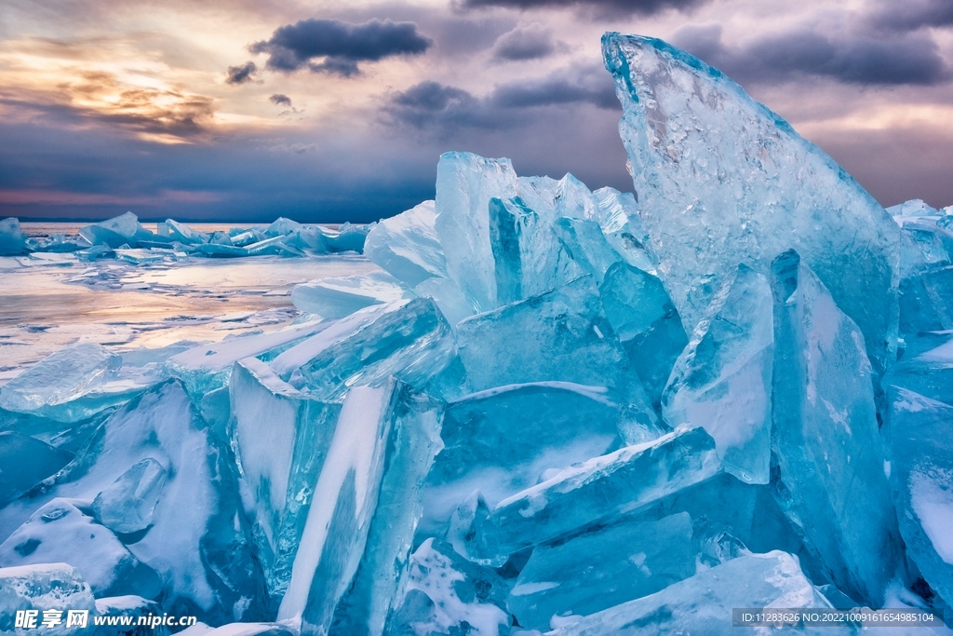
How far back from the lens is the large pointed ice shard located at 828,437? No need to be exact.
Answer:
The large pointed ice shard located at 828,437 has a depth from the camera of 2.0 metres.
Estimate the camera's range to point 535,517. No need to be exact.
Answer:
Along the camera's viewing axis, point 535,517 is 1.9 metres out.
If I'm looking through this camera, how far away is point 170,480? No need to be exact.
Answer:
In this image, the depth of point 170,480 is roughly 2.4 metres.
